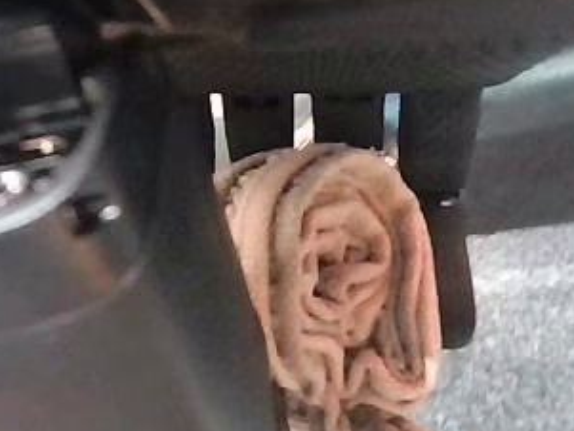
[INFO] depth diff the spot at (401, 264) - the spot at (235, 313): 24 mm
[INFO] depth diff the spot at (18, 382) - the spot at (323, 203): -27 mm
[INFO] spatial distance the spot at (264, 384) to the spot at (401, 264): 33 mm
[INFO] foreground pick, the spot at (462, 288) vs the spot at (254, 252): the spot at (254, 252)
